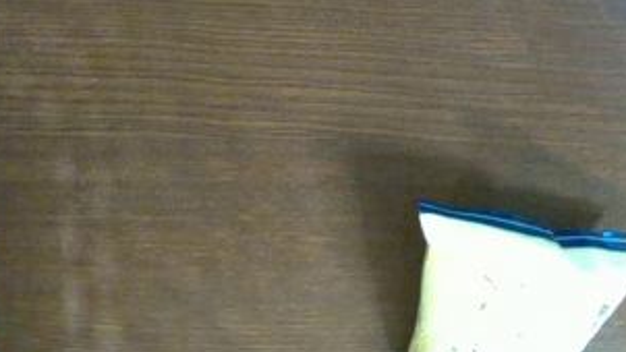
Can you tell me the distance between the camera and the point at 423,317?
34.9 centimetres

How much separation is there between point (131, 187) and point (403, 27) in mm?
174

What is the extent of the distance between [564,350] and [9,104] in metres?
0.321

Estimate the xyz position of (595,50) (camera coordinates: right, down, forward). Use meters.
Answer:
(0.164, -0.073, 0.379)

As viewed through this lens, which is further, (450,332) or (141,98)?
(141,98)

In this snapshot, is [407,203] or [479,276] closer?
[479,276]

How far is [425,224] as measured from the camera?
0.324 meters

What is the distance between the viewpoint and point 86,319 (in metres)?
0.373

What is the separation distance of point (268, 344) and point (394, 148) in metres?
0.129

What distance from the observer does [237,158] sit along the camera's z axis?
0.374 meters

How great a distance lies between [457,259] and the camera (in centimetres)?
32.5

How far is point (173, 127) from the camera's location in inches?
14.64

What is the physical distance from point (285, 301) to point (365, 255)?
0.051 metres

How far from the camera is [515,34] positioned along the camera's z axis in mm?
377

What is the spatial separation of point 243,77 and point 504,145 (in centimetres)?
15.2

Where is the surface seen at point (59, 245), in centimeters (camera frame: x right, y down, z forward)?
(-13.7, 3.7, 37.1)

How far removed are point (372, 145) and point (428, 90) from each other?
0.045 meters

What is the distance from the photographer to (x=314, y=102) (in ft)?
1.227

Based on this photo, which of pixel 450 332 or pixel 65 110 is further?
pixel 65 110

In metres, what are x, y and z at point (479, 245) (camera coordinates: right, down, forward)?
(0.081, 0.033, 0.324)

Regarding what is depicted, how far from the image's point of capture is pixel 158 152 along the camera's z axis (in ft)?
1.220
